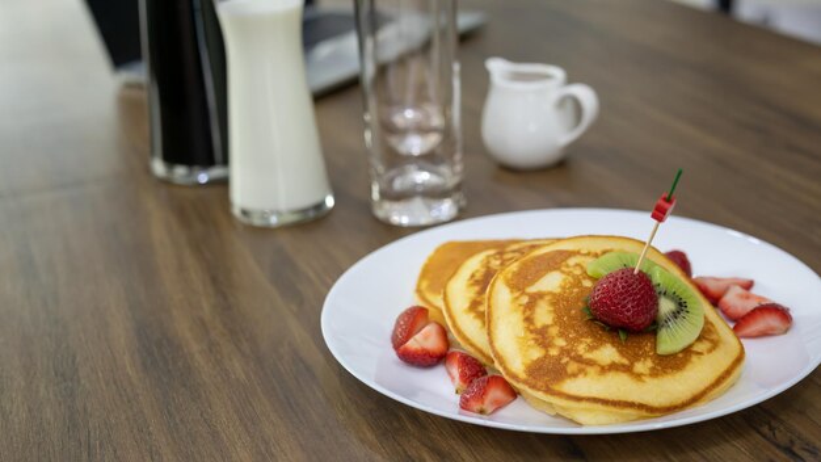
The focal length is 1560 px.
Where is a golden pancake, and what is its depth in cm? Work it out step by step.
Pixel: (594, 352)
Edges: (489, 299), (725, 389)
Size in the image = sqrt((725 - 489)^2 + (389 - 299)^2) = 253 px
True size: about 12.1 cm
Distance = focal length * true size / size in the image = 1560 * 12.1 / 253 = 74.6 cm
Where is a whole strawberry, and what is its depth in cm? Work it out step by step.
Pixel: (624, 299)
Edges: (590, 294), (657, 306)
Size in the image = sqrt((657 - 590)^2 + (306 - 294)^2) = 68 px
True size: about 3.3 cm
Distance = focal length * true size / size in the image = 1560 * 3.3 / 68 = 75.7 cm
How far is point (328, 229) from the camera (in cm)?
99.4
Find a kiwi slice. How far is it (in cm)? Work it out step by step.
Pixel: (676, 313)
Edges: (666, 271), (681, 349)
Size in the image = sqrt((681 - 666)^2 + (349 - 271)^2) = 79 px
True size: about 3.9 cm
Distance = focal length * true size / size in the image = 1560 * 3.9 / 79 = 77.0 cm
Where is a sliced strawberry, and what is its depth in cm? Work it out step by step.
Pixel: (719, 285)
Edges: (698, 286), (753, 282)
Size in the image = sqrt((753 - 698)^2 + (286 - 282)^2) = 55 px
True size: about 2.9 cm
Distance = focal length * true size / size in the image = 1560 * 2.9 / 55 = 82.3 cm
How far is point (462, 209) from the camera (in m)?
1.016
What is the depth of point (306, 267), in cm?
93.9
